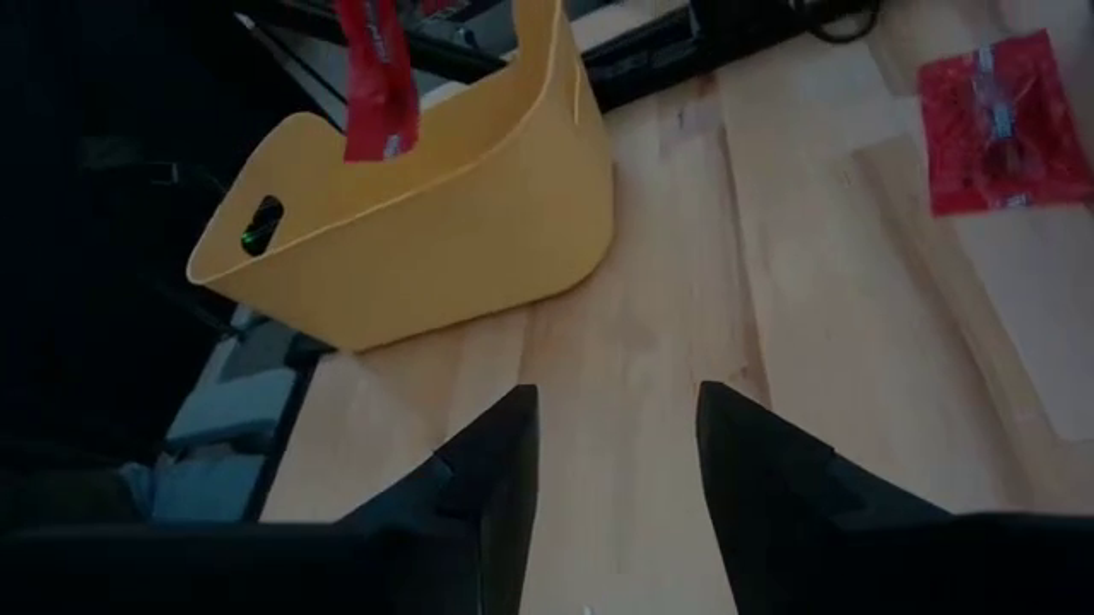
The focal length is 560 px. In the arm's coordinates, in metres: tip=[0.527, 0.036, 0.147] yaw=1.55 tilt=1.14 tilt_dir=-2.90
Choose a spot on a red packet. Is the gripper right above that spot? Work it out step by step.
Red packet: pixel (1009, 161)
Spot straight below the gripper: (768, 586)
Gap right in the image: about 0.152 m
Gap up in the image: about 0.162 m
Image right, in the arm's axes = (cos(yaw), sin(yaw)) = (cos(1.55), sin(1.55)) = (0.021, 1.000)
Image up, in the arm's axes = (-sin(yaw), cos(yaw)) = (-1.000, 0.021)
Move = gap right * image right + gap up * image up = 0.152 * (0.021, 1.000) + 0.162 * (-1.000, 0.021) = (-0.159, 0.155) m
Goal = tip + move = (0.527, 0.036) + (-0.159, 0.155) = (0.368, 0.191) m
Distance to move = sqrt((-0.159)^2 + 0.155^2) = 0.222 m
Lined up (within 0.02 m)? 0.222 >= 0.02, so no
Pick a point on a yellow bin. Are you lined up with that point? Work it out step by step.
Yellow bin: pixel (431, 238)
Spot straight below the gripper: (768, 586)
Gap right in the image: about -0.115 m
Gap up in the image: about 0.164 m
Image right, in the arm's axes = (cos(yaw), sin(yaw)) = (cos(1.55), sin(1.55)) = (0.021, 1.000)
Image up, in the arm's axes = (-sin(yaw), cos(yaw)) = (-1.000, 0.021)
Move = gap right * image right + gap up * image up = -0.115 * (0.021, 1.000) + 0.164 * (-1.000, 0.021) = (-0.166, -0.112) m
Goal = tip + move = (0.527, 0.036) + (-0.166, -0.112) = (0.361, -0.076) m
Distance to move = sqrt((-0.166)^2 + (-0.112)^2) = 0.200 m
Lined up (within 0.02 m)? 0.200 >= 0.02, so no
